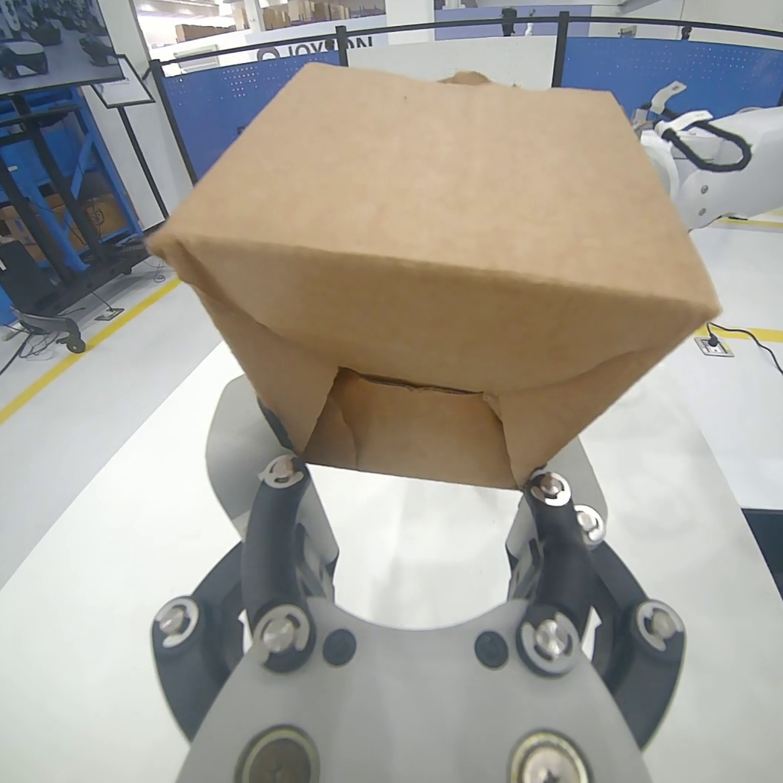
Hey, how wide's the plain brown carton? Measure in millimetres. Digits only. 107
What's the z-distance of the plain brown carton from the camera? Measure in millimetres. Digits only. 48
